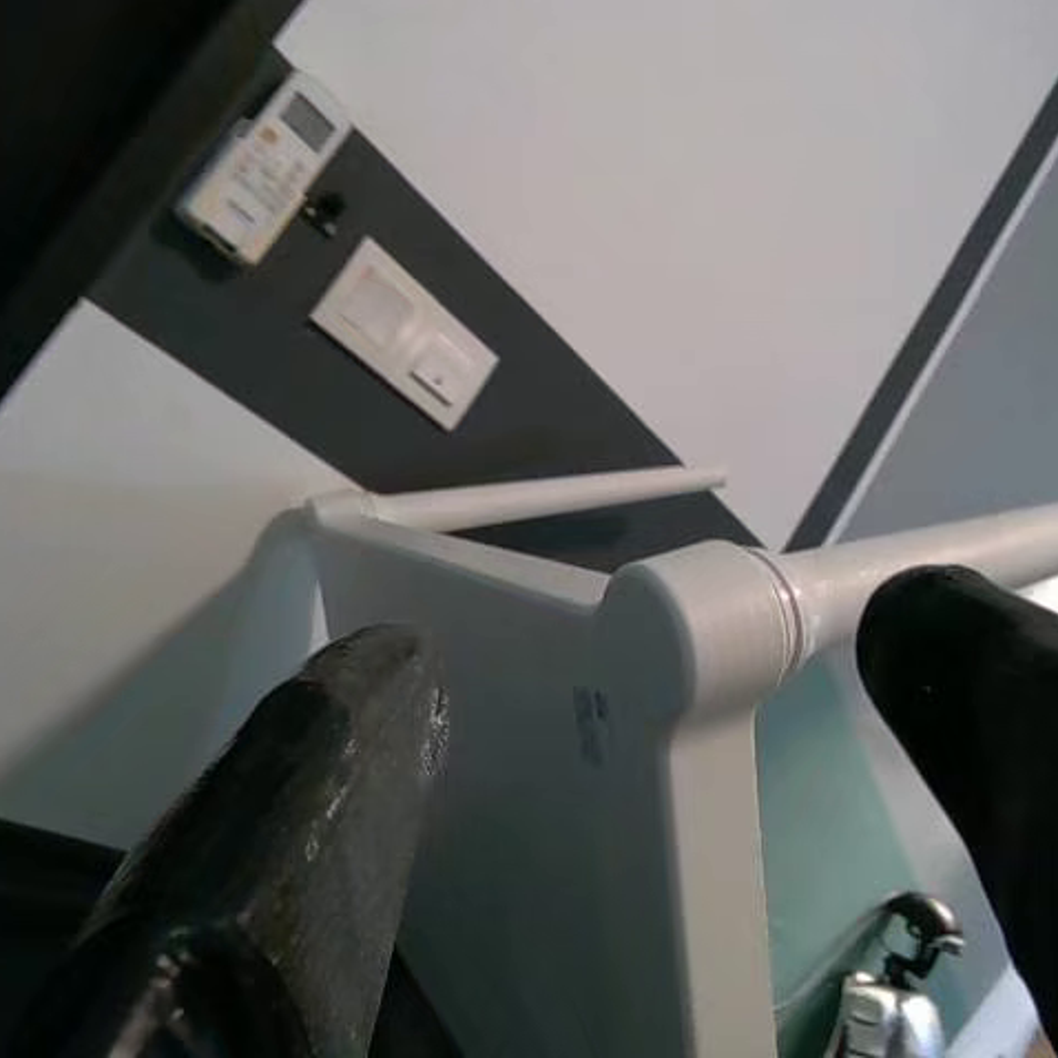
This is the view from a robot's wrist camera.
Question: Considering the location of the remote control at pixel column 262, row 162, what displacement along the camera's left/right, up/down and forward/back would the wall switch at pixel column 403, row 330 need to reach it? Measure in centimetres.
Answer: left 6.9, up 8.4, back 11.0

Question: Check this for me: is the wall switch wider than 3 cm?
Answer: yes

